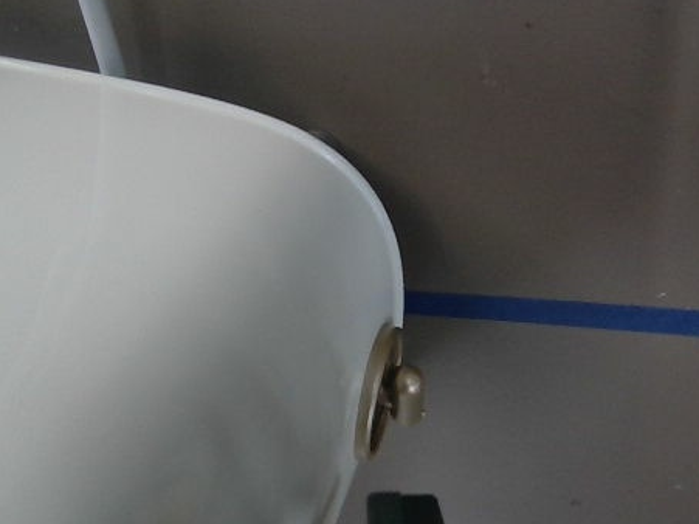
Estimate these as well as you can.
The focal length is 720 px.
### Judging from the image, how far is the spot at pixel 642,95 from the small knob at 400,396?
approximately 9.9 centimeters

### I'd like the distance from the camera to the small knob at 400,396.
approximately 17.6 centimeters

### For this image, determine the depth of the spot at pixel 642,95.
approximately 18.6 centimeters

### depth from camera for the spot at pixel 530,213
approximately 21.6 centimeters

